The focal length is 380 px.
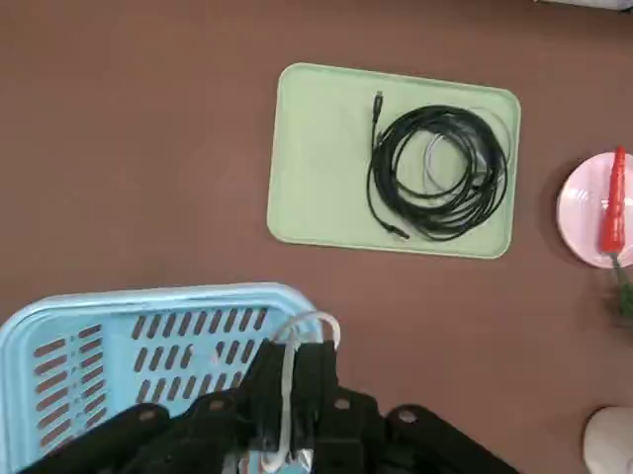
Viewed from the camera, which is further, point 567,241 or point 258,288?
point 567,241

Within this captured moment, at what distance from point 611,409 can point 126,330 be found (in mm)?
765

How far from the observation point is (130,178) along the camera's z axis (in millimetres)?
545

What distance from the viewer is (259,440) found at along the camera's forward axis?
10.7cm

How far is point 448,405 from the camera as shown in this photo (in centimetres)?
59.3

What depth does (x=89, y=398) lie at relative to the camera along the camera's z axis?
486 millimetres

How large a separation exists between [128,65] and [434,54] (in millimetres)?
457

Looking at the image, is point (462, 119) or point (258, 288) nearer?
point (258, 288)

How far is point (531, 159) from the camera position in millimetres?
606

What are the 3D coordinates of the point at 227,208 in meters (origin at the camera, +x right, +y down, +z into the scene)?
(-0.134, -0.047, 0.560)

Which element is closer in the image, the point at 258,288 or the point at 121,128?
the point at 258,288

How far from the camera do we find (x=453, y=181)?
1.942 feet

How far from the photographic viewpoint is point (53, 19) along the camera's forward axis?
20.95 inches

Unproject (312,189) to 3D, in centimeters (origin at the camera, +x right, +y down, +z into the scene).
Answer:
(-1.1, -7.7, 57.1)

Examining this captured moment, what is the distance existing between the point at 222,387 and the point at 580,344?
571 mm

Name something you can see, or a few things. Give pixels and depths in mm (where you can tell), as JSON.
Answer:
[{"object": "green tray", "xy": [316, 157], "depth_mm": 571}, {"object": "black coiled cable", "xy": [437, 174]}]

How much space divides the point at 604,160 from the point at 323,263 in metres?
0.477

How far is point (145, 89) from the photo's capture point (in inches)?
21.49
